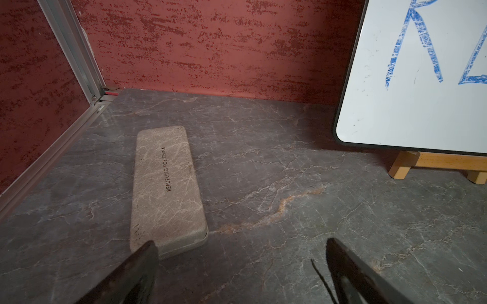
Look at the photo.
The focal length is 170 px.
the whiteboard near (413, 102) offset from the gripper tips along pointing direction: 17.6 centimeters
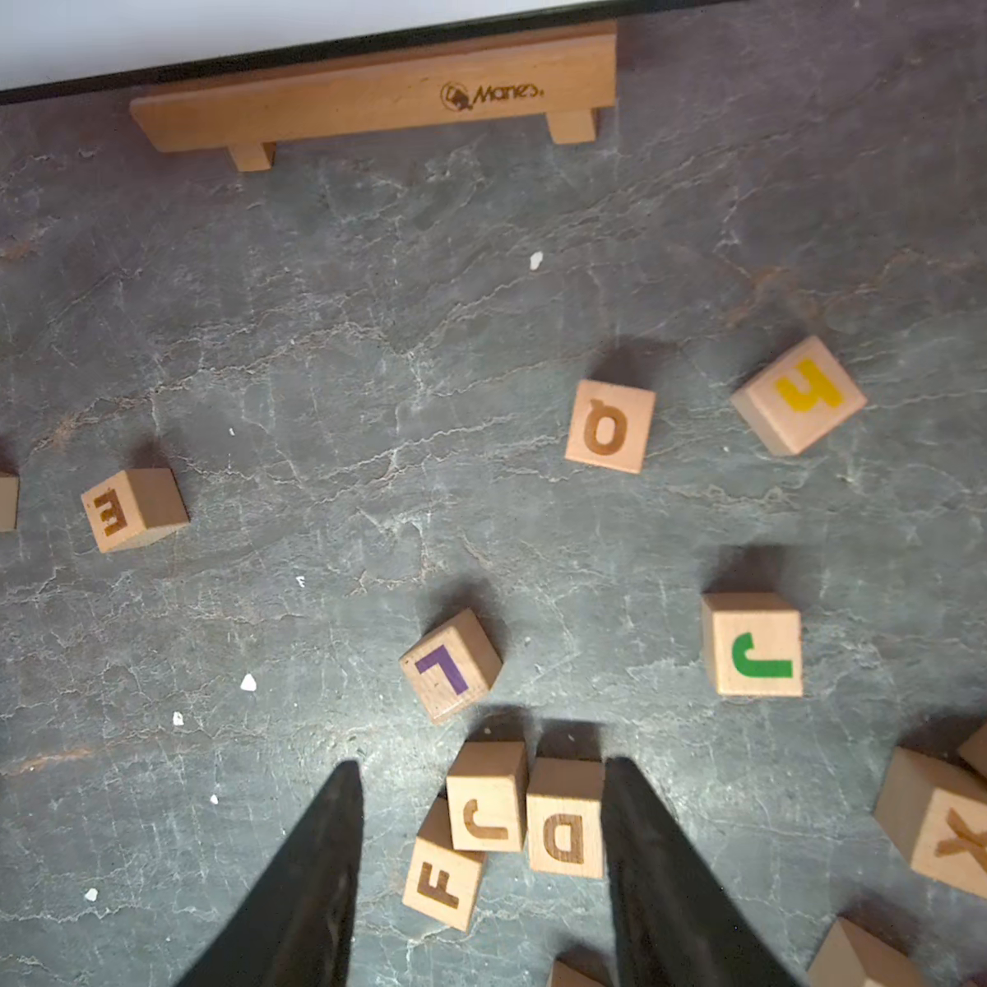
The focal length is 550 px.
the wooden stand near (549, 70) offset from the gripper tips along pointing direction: 16.4 centimeters
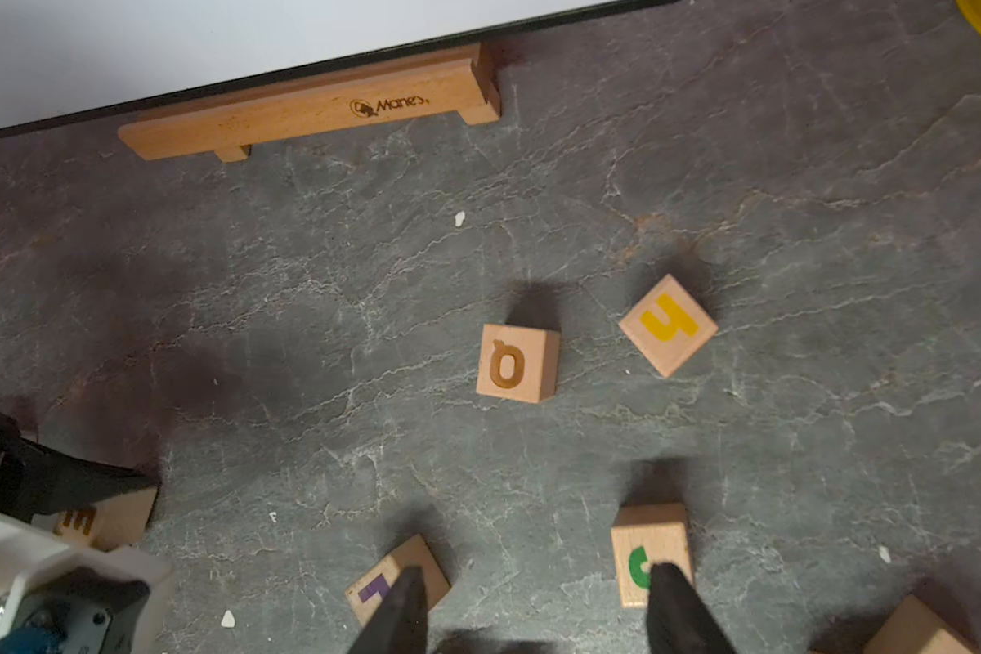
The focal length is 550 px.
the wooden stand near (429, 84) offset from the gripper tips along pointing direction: 18.3 centimeters
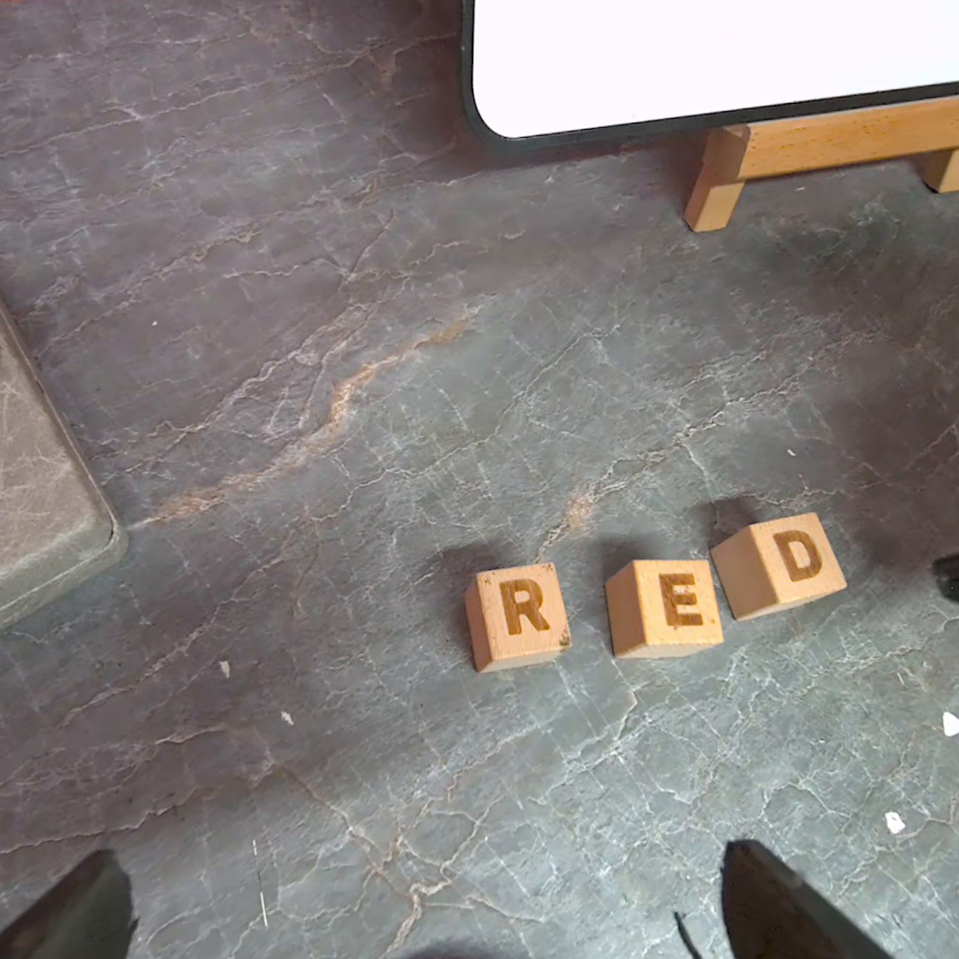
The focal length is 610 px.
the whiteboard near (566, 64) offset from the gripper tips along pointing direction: 23.0 centimeters
